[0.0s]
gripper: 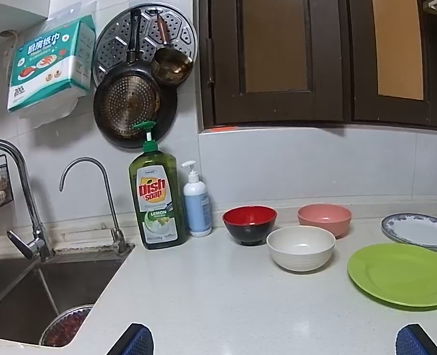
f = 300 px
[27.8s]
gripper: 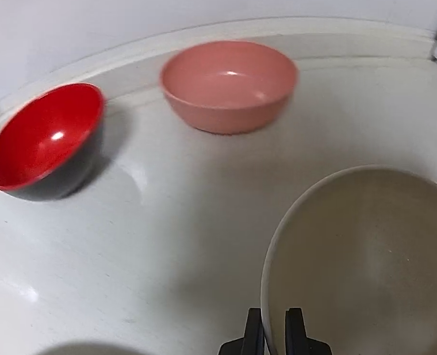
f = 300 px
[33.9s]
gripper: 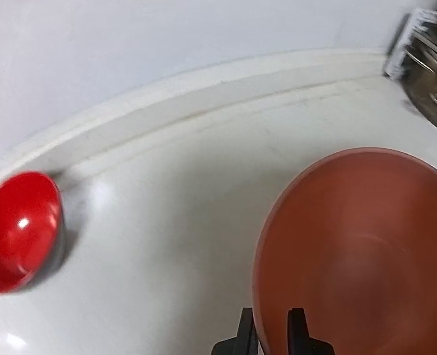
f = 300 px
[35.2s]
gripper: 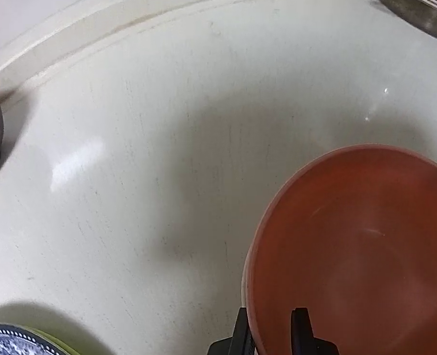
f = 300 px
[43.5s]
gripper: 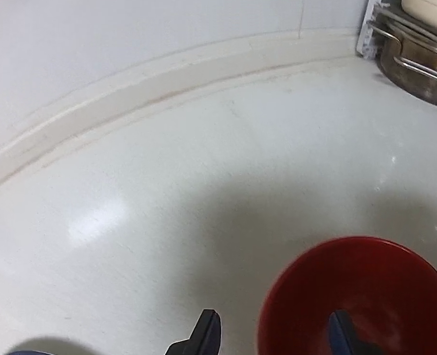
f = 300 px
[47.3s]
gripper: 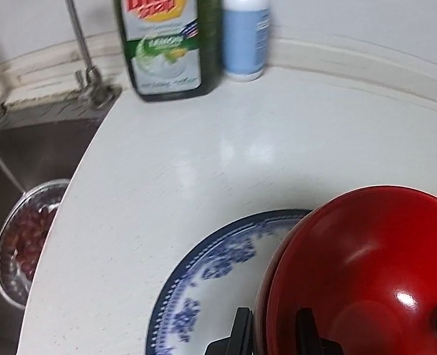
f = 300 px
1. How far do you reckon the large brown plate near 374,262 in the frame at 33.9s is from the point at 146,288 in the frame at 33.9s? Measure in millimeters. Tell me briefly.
Best guess: 190 mm.
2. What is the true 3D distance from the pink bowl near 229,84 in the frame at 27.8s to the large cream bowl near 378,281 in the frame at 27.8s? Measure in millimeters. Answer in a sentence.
It's about 236 mm.
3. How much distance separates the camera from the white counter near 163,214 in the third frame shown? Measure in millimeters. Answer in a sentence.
I'd say 285 mm.
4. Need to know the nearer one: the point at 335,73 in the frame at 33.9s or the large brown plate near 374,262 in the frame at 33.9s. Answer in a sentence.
The large brown plate near 374,262 in the frame at 33.9s is nearer.
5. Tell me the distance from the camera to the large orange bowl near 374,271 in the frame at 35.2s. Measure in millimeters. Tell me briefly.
126 mm from the camera.
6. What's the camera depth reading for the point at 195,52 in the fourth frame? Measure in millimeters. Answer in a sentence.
I'd say 290 mm.
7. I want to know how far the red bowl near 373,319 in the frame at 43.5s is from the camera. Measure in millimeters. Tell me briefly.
Close to 154 mm.
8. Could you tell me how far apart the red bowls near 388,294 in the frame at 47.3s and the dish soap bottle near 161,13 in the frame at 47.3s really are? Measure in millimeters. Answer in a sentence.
My estimate is 307 mm.
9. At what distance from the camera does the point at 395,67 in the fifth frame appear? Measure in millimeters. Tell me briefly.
Estimated at 411 mm.
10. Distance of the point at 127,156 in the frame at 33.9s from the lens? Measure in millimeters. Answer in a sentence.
The camera is 332 mm from the point at 127,156 in the frame at 33.9s.
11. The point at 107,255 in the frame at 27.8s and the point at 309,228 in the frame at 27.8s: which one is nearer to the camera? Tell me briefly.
Looks like the point at 309,228 in the frame at 27.8s.
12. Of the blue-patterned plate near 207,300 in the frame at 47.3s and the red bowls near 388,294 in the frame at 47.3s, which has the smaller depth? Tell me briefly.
Should be the red bowls.
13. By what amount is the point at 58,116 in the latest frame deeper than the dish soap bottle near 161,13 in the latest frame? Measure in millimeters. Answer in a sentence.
I'd say 139 mm.
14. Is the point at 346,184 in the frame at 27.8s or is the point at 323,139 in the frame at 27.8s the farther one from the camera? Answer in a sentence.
The point at 323,139 in the frame at 27.8s, it's more distant.
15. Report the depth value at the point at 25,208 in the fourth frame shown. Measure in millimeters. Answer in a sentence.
It's roughly 215 mm from the lens.
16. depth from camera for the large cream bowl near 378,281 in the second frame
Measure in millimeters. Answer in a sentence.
I'd say 138 mm.
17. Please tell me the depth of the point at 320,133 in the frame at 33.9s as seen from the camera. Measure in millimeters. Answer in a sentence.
The depth is 357 mm.
